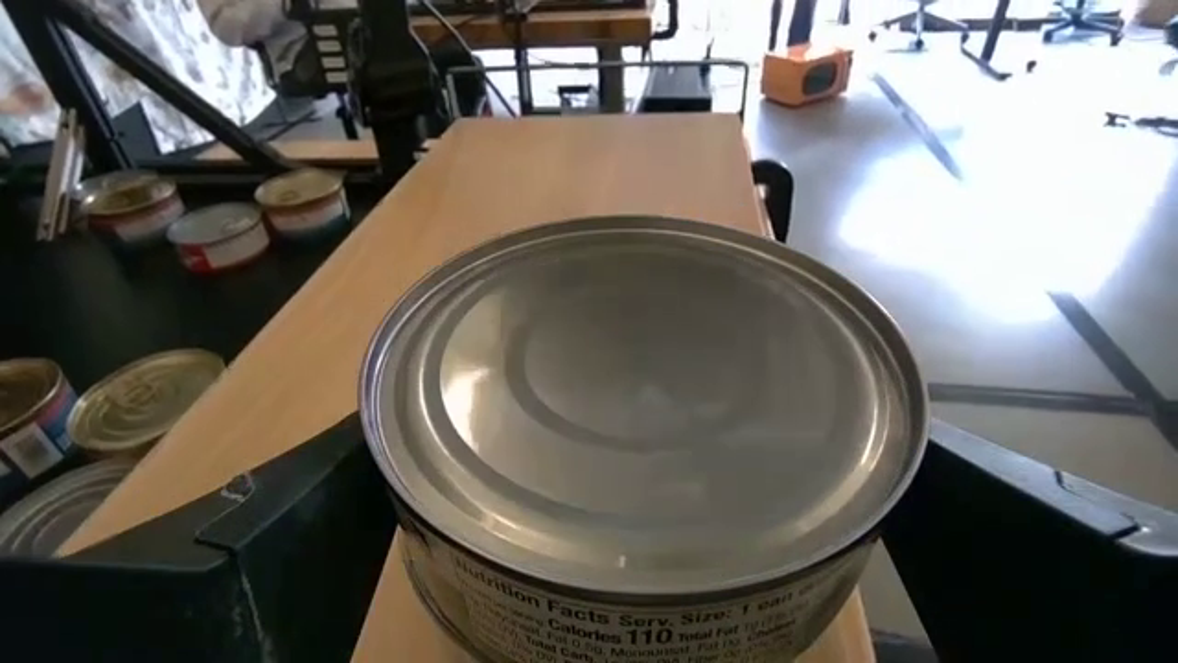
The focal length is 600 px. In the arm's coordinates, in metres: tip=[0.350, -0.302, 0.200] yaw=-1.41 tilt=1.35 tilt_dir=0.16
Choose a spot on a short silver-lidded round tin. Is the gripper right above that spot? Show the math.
Short silver-lidded round tin: at (645, 396)
Going straight down, the gripper lands at: (643, 434)
Gap right in the image: about -0.002 m
Gap up in the image: about -0.010 m (measured in the arm's xy plane; from this camera angle, the point appears above the landing spot)
Image right, in the arm's axes = (cos(yaw), sin(yaw)) = (cos(-1.41), sin(-1.41)) = (0.160, -0.987)
Image up, in the arm's axes = (-sin(yaw), cos(yaw)) = (0.987, 0.160)
Move = gap right * image right + gap up * image up = -0.002 * (0.160, -0.987) + (-0.010) * (0.987, 0.160) = (-0.010, 0.000) m
Target = tip + move = (0.350, -0.302) + (-0.010, 0.000) = (0.340, -0.302) m
Length of the move = sqrt((-0.010)^2 + 0.000^2) = 0.010 m
Lined up (within 0.02 m)? 0.010 < 0.02, so yes
